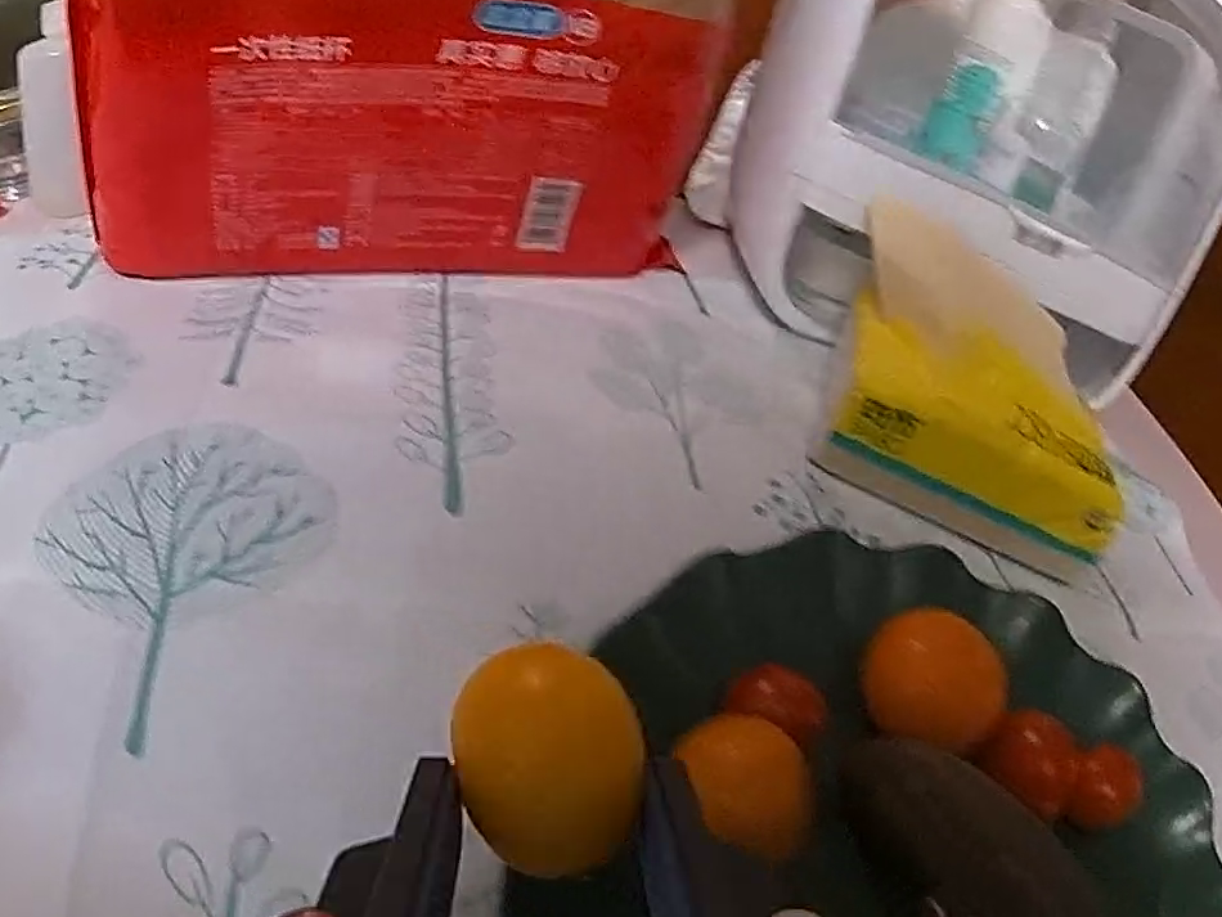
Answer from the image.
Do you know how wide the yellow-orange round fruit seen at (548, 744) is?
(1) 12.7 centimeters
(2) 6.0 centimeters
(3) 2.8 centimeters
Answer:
3
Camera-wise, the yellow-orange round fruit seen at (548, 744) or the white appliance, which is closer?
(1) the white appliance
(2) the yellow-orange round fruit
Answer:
2
